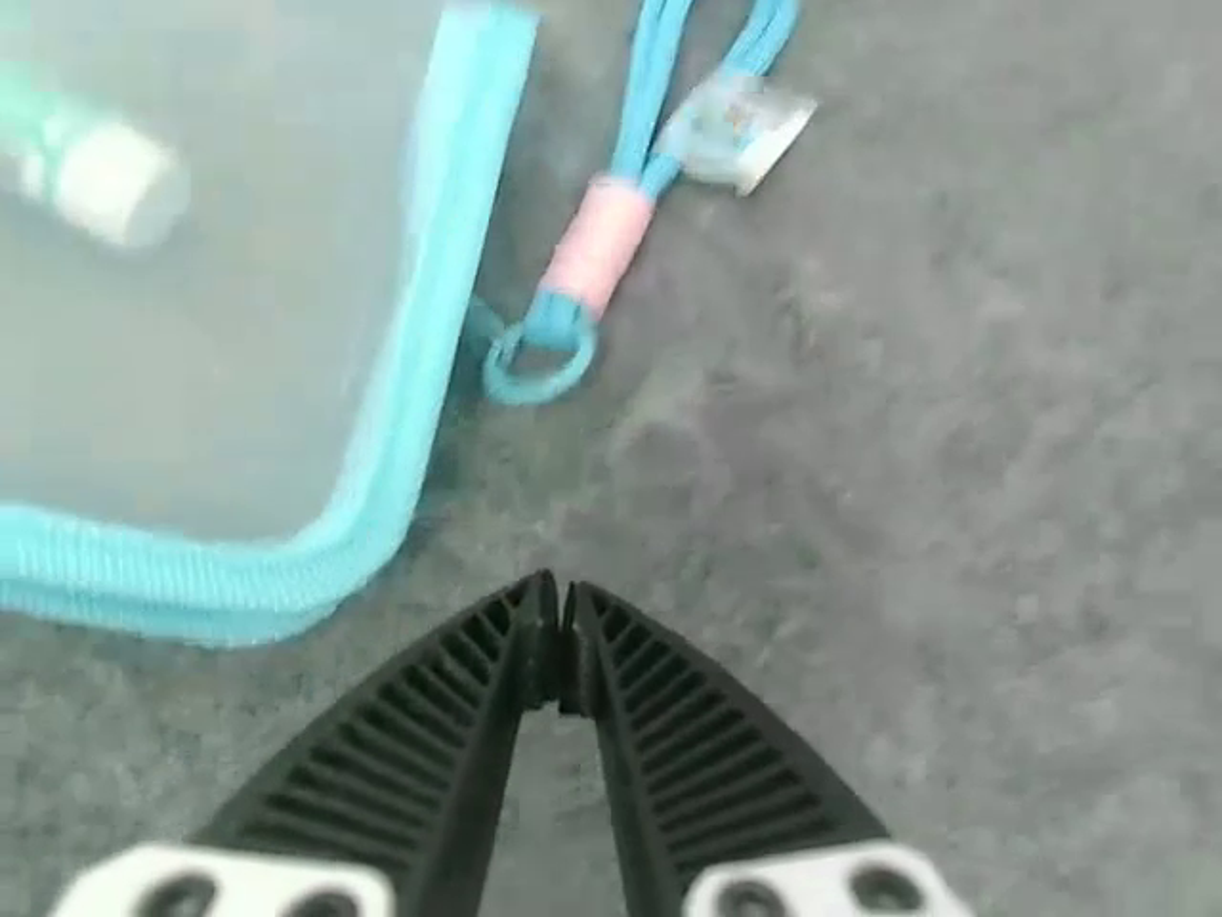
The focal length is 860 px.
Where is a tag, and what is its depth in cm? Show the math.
Position in the image: (736, 125)
Edge pixels: (694, 92), (777, 159)
Apparent size = sqrt((777 - 694)**2 + (159 - 92)**2) = 107 px
Physical size ~ 2.5 cm
Distance = focal length * physical size / apparent size = 860 * 2.5 / 107 = 20.1 cm
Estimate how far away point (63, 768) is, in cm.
13.5
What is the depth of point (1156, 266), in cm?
23.6
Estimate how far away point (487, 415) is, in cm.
16.9
